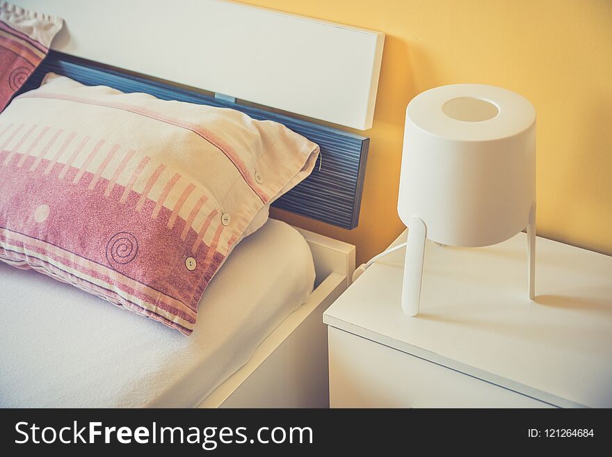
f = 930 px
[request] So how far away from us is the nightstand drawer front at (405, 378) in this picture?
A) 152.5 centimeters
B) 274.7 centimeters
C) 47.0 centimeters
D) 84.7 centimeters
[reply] A
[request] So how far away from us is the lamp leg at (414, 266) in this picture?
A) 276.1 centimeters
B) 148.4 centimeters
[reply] B
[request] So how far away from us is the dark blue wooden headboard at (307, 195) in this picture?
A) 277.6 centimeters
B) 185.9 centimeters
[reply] B
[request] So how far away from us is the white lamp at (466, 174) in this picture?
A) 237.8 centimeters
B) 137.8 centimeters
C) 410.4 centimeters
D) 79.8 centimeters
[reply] B
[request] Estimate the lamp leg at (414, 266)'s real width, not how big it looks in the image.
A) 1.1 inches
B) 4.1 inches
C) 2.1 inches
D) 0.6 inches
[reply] A
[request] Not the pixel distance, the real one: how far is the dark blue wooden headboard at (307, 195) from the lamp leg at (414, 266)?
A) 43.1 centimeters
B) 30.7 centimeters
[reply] A
